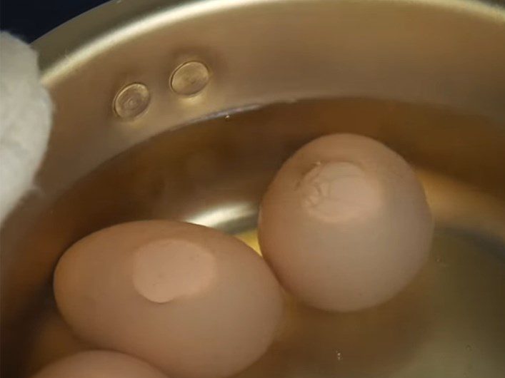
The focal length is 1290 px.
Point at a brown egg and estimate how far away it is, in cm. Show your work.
Location: (171, 297)
Opposite edges: (56, 272), (278, 321)
Size in pixels = √((278 - 56)² + (321 - 272)²) = 227 px
Physical size ≈ 5.7 cm
Distance = focal length · physical size / size in pixels = 1290 · 5.7 / 227 = 32.4 cm
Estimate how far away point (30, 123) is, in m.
0.279
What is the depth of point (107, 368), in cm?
30.2
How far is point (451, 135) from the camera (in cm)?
36.7
